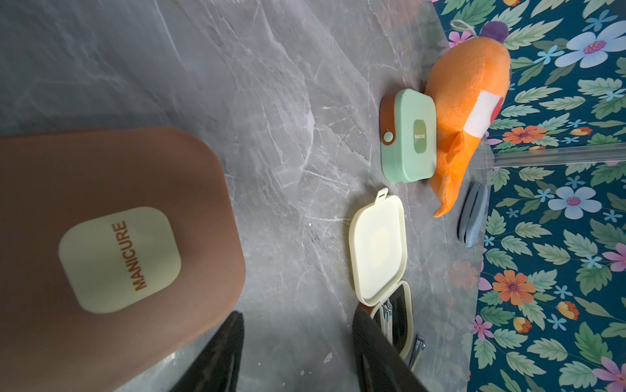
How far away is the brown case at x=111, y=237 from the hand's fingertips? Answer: about 9.1 cm
